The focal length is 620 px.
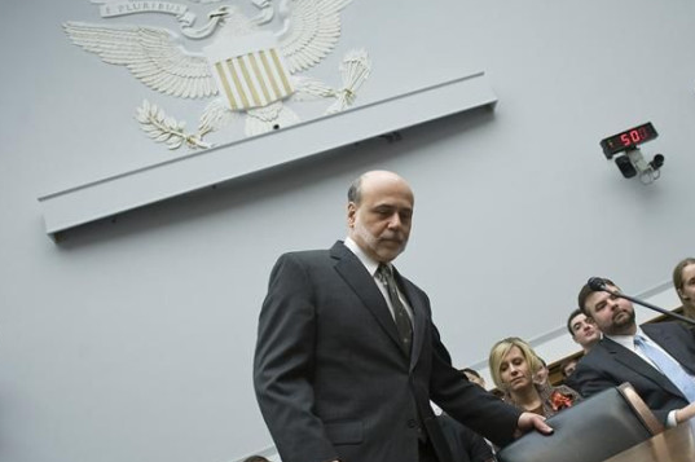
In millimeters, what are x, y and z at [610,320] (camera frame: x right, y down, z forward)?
(986, 334, 2226)

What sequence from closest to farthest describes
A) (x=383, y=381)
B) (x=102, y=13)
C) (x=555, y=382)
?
(x=383, y=381) → (x=555, y=382) → (x=102, y=13)

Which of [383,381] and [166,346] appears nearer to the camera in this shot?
[383,381]

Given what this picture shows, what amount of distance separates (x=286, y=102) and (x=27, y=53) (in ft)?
5.91

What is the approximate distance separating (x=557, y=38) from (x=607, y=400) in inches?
161

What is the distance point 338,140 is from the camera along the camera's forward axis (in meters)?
4.33

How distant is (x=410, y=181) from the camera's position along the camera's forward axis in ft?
14.6

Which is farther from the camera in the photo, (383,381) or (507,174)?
(507,174)

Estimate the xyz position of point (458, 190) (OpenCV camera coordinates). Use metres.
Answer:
(0.81, -0.29, 4.42)

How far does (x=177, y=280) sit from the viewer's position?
161 inches

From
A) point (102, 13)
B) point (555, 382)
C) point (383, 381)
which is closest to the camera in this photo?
point (383, 381)

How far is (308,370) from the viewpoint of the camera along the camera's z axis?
1.25 metres

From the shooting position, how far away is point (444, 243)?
428 centimetres

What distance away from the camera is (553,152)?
453 cm

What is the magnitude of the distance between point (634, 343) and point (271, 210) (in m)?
2.71

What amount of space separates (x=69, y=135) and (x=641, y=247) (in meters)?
4.07

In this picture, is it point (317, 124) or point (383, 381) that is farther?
point (317, 124)

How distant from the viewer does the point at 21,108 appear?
439cm

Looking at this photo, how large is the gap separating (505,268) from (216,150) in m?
2.14

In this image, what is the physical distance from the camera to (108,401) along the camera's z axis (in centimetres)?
382

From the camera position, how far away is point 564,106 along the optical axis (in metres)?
4.64

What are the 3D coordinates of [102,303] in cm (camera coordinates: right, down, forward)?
(-154, 46, 402)

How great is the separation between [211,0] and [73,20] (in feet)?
3.20
